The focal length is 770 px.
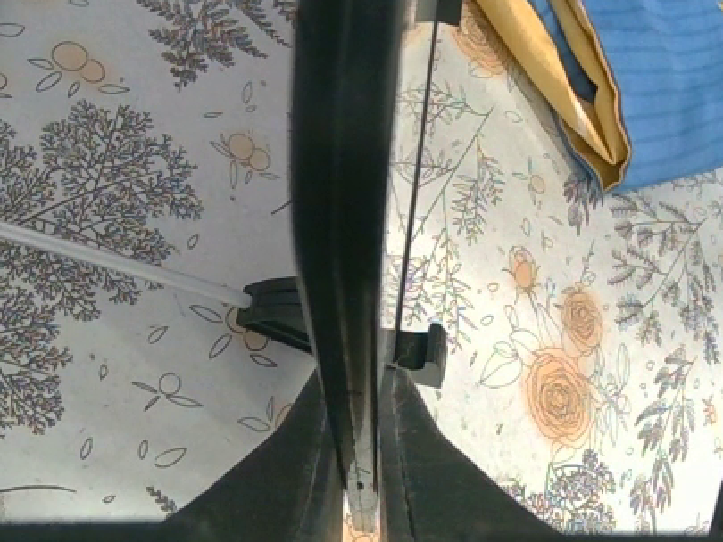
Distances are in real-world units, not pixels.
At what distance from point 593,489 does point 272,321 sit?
0.523 ft

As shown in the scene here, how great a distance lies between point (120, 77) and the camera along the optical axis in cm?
24.4

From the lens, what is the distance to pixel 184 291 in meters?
0.235

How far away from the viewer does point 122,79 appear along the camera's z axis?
0.244 m

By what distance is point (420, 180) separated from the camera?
307mm

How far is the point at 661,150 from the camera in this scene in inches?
15.13

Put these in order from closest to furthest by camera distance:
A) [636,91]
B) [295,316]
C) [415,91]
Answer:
[295,316] → [415,91] → [636,91]

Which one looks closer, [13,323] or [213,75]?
[13,323]

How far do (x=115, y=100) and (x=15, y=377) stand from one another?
0.091 m

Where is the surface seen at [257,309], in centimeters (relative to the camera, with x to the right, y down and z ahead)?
(-3.3, 1.2, 24.4)

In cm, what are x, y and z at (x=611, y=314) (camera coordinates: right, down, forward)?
(11.6, 2.0, 35.4)

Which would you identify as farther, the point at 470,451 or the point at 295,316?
the point at 470,451

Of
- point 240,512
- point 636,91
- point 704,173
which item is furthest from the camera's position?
point 704,173

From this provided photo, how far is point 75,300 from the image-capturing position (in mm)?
215

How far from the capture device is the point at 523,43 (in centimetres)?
35.4

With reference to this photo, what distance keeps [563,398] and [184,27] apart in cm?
20.6

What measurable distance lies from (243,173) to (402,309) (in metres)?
0.075

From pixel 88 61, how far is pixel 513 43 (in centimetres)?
19.9

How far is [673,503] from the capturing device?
339 mm

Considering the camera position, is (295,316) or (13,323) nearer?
(13,323)

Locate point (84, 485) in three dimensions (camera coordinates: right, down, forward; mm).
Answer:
(-73, 57, 202)

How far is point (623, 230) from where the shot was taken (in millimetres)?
379

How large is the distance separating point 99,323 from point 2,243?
0.109 feet
